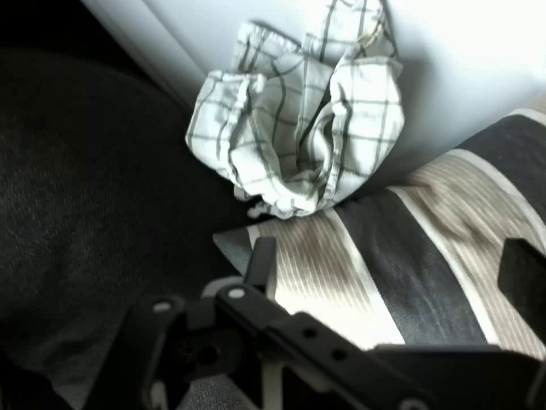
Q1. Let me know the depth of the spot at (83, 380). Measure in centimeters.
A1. ~40.7 centimeters

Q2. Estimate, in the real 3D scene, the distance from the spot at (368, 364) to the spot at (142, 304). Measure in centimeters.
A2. ~6.1 centimeters

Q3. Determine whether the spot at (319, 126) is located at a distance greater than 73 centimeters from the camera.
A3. no

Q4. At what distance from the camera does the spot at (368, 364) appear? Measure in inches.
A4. ~3.1 inches

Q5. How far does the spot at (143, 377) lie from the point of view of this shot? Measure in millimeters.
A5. ~86 millimeters

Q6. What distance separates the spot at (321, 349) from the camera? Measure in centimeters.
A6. ~8.5 centimeters

